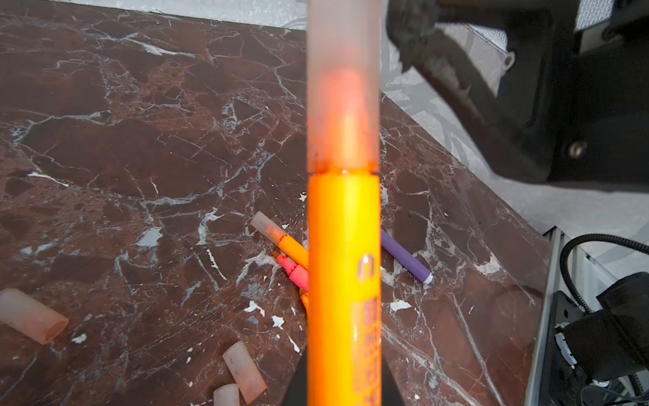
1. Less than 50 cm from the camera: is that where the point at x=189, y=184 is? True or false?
true
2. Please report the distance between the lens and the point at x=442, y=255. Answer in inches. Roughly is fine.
15 in
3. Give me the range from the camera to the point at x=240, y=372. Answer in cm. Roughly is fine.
21 cm
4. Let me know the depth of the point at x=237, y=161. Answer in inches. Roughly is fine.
14 in
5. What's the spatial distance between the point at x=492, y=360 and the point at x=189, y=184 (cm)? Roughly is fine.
36 cm
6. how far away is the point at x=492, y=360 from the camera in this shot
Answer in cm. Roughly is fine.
31 cm
